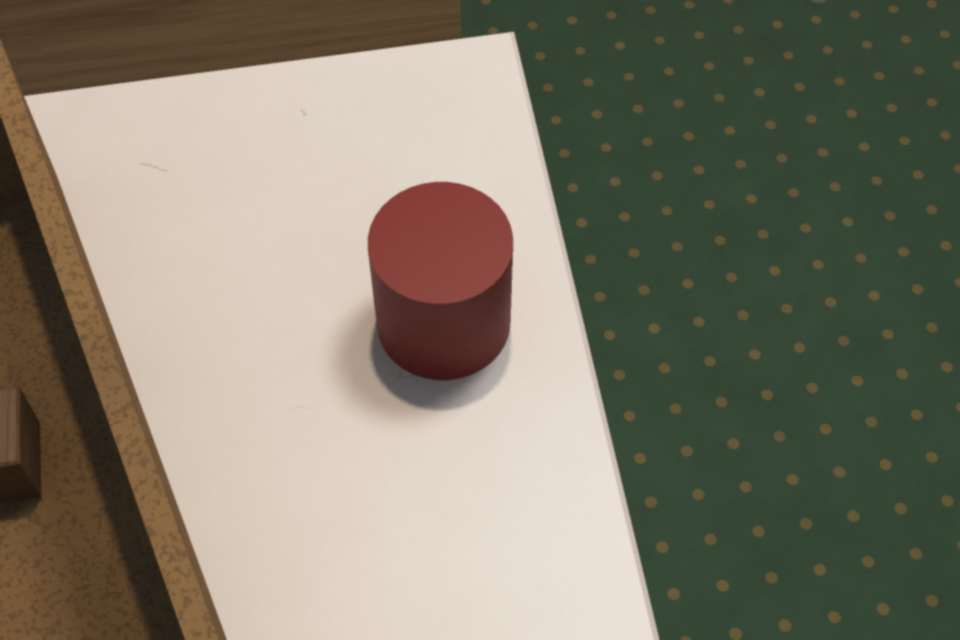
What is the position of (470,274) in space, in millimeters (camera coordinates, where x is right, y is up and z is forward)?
(-3, 14, 454)

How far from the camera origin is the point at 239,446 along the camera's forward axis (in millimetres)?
479

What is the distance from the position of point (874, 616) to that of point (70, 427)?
0.96m

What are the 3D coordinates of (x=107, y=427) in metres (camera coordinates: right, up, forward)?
(-0.119, -0.034, 0.479)

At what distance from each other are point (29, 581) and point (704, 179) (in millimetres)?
1146

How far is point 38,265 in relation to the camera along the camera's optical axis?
20.08 inches

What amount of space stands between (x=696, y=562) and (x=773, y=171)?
0.44 metres

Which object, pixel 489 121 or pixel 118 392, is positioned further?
pixel 489 121

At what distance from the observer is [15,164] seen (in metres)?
0.51

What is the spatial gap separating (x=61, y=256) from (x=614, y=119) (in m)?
1.17

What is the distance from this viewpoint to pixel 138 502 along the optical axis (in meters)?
0.39

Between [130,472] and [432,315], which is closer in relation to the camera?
[130,472]

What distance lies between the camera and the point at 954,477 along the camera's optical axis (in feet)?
4.42

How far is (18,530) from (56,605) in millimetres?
29

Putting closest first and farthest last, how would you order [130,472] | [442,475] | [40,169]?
[130,472]
[40,169]
[442,475]

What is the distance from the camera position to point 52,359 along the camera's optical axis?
0.49 metres

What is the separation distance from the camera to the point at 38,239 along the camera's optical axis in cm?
51.6

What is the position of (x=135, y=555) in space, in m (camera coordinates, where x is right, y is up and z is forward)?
(-0.105, -0.072, 0.457)

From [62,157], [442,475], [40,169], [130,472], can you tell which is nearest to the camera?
[130,472]

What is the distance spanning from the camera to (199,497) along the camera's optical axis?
470 millimetres

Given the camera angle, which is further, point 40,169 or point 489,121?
point 489,121

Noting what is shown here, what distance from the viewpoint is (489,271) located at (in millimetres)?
455

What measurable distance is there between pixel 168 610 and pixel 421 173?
179mm
